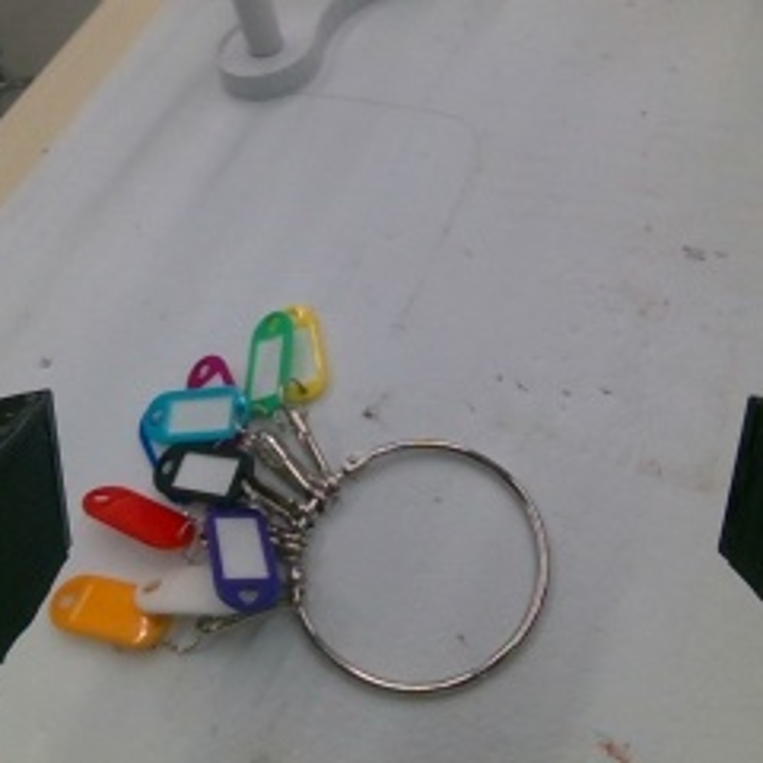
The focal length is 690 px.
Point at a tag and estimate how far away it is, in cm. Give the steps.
Location: (116, 507)
Edge pixels: (93, 494), (189, 542)
Size in the image = √((189 − 93)² + (542 − 494)²) = 107 px
Actual size ≈ 4.2 cm
Depth = focal length × actual size ÷ size in the image = 690 × 4.2 ÷ 107 = 27.1 cm
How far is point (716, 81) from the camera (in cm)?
31.9
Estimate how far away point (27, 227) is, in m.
0.368
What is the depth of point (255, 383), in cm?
28.2
